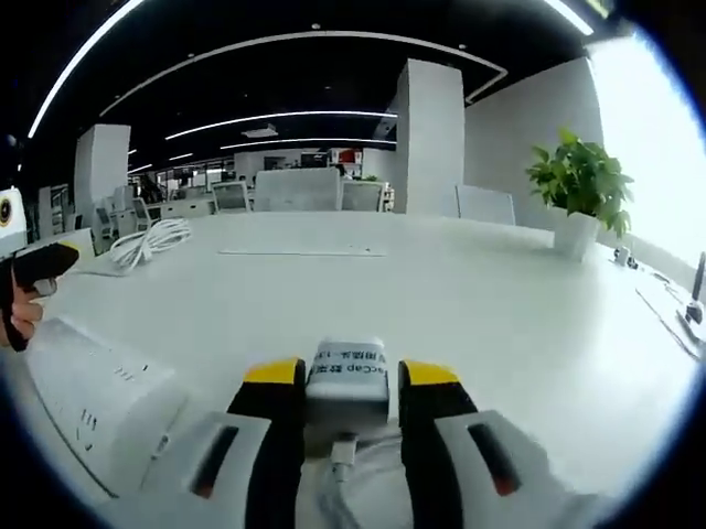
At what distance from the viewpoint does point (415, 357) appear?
0.15 meters

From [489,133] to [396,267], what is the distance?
10.896 feet

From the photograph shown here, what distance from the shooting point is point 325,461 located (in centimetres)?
7.6

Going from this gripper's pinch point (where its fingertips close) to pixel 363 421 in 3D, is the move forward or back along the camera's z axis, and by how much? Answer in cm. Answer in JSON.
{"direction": "back", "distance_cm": 4.9}

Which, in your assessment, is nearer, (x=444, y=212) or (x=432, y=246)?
(x=432, y=246)

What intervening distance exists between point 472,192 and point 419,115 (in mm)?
1632

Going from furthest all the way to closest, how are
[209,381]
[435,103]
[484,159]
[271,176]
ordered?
1. [484,159]
2. [435,103]
3. [271,176]
4. [209,381]

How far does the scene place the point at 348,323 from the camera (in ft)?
0.63

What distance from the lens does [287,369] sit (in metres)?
0.09

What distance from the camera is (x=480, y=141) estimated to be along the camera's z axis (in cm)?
268.2

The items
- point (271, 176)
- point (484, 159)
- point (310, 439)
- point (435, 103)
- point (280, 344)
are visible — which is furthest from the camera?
point (484, 159)

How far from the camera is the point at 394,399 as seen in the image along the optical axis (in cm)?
11.6

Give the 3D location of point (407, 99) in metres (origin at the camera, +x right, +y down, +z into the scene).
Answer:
(0.648, -1.900, 2.156)

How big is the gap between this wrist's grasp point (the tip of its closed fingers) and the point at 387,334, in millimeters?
52

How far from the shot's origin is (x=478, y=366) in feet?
0.44

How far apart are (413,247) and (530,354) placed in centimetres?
31.1

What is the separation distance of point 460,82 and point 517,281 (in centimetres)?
297.8

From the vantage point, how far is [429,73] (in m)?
1.93

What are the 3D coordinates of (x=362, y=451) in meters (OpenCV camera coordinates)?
(0.005, 0.082, 0.077)

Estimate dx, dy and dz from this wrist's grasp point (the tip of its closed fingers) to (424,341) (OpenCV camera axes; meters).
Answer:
(0.045, 0.005, 0.039)

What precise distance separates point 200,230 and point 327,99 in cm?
419.1

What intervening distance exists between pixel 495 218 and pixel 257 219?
46.75 inches

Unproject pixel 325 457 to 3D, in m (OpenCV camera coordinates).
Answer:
(-0.012, 0.088, 0.078)

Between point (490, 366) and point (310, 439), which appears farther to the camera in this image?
point (490, 366)

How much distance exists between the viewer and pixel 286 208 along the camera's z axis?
1.15 metres

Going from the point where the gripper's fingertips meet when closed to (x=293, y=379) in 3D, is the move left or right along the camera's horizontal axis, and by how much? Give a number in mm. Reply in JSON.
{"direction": "left", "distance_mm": 35}

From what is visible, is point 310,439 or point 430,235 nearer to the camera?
point 310,439
